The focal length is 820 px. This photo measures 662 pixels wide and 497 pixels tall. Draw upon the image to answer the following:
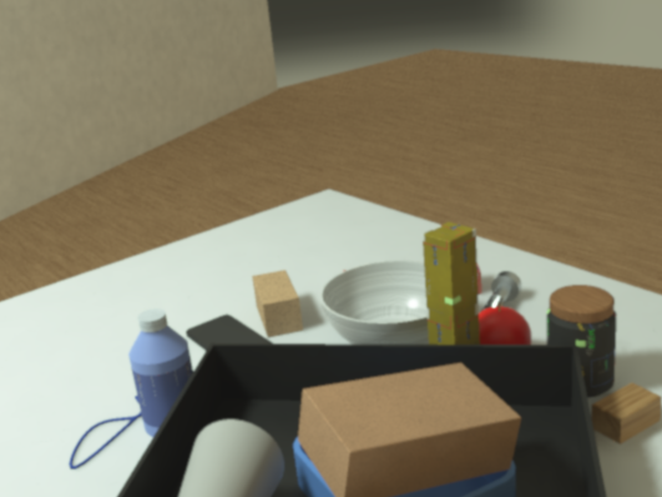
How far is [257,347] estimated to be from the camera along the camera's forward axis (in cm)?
91.6

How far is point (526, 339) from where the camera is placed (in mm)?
939

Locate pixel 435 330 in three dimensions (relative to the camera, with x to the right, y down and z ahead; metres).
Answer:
(0.116, 0.090, 0.906)

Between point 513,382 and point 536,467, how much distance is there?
11.0cm

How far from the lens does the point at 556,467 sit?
78.7 centimetres

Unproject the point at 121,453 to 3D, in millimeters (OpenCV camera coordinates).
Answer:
(-226, 221, 877)

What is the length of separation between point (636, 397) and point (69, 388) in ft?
2.168

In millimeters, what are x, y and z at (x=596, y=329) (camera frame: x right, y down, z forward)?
(275, 84, 854)

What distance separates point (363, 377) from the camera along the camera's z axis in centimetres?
90.7

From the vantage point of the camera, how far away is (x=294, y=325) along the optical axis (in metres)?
1.088

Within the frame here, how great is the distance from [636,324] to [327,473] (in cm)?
52.8

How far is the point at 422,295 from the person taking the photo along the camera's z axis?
42.91 inches

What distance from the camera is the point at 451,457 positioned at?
68.7 centimetres

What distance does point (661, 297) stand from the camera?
1085 mm

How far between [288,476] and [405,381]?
0.169m

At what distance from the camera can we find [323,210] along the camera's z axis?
152.3 centimetres
